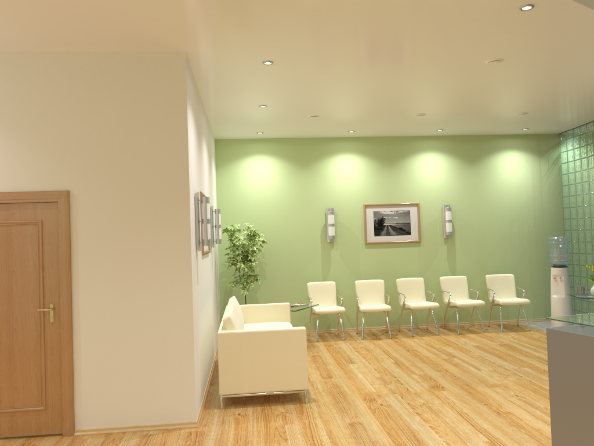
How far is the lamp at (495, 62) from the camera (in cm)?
519.9
